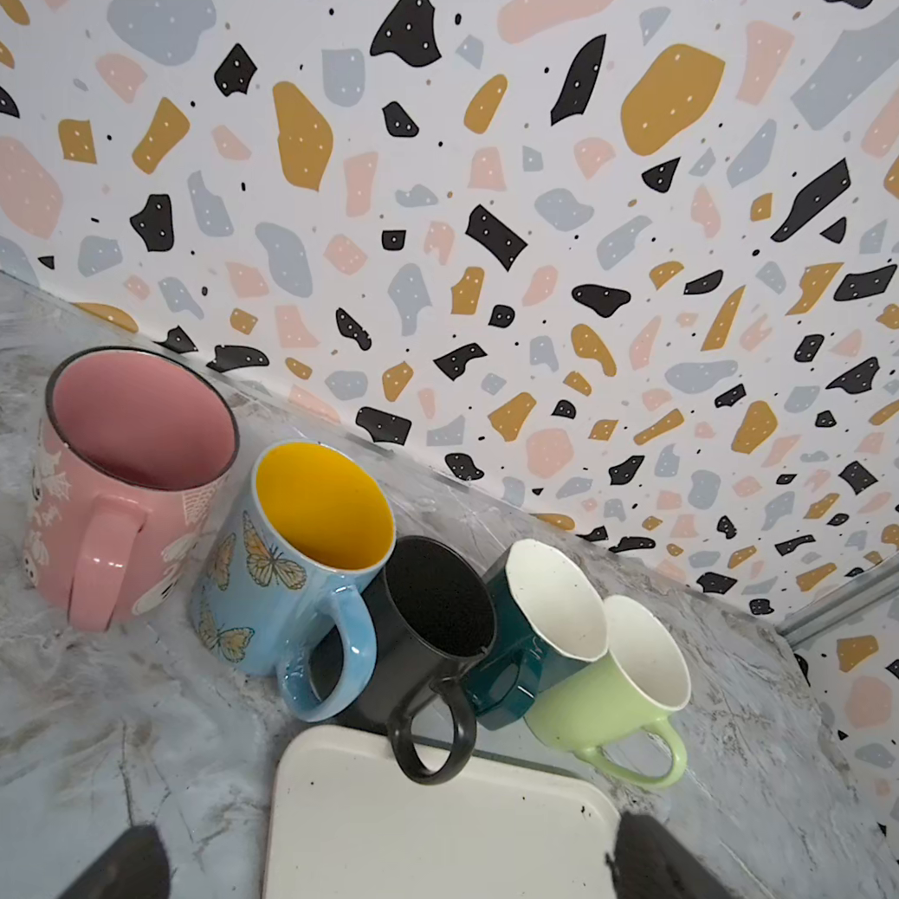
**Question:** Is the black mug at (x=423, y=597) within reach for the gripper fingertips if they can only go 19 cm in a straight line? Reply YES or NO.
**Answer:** NO

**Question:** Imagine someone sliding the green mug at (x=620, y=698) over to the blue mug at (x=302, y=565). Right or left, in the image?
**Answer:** left

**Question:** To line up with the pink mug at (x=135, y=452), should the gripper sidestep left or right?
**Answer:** left

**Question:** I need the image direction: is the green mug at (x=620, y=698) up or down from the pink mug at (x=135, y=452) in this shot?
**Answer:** down

